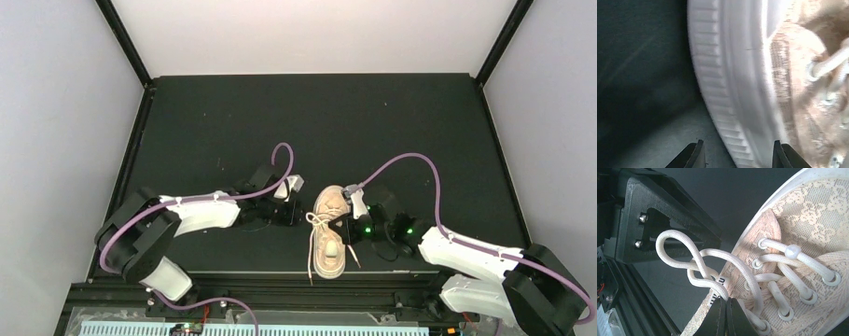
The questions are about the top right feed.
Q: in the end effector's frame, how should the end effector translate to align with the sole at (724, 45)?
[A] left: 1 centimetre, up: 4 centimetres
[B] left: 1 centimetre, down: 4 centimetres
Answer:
A
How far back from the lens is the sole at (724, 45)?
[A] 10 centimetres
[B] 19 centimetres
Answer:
A
